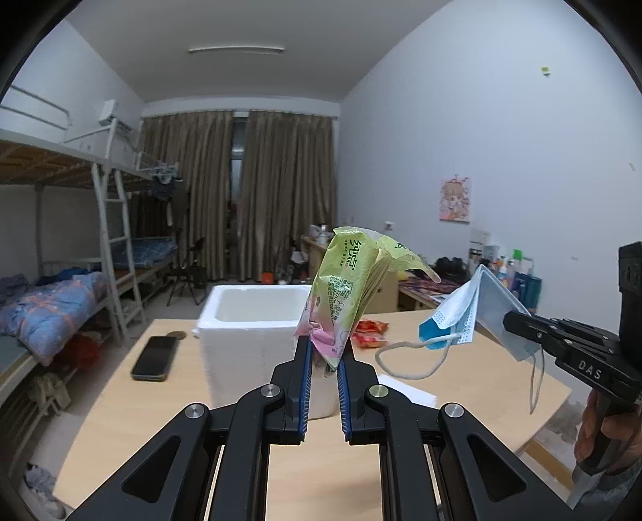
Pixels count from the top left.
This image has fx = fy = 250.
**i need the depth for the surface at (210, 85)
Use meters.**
2.58

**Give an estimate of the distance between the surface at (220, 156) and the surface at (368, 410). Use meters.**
3.96

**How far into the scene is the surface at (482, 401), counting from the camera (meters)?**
0.34

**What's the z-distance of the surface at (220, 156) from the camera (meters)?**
3.19

